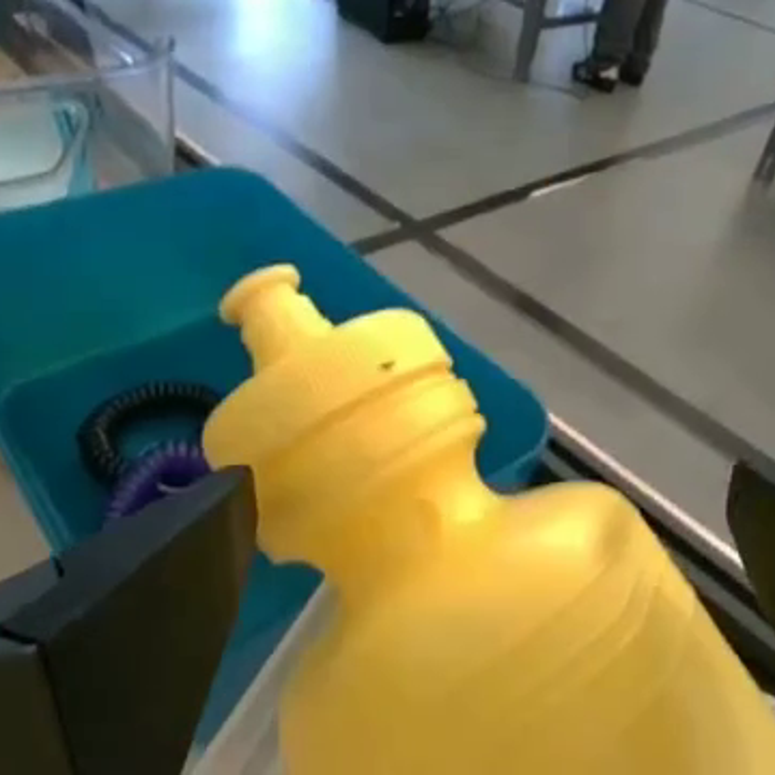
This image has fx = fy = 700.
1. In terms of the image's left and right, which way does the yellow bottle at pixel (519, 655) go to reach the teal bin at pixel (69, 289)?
left
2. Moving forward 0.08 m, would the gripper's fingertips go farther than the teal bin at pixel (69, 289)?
No
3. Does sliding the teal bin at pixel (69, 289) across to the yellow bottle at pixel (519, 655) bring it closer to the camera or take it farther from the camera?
closer
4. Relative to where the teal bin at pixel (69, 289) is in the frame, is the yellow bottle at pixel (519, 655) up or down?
down
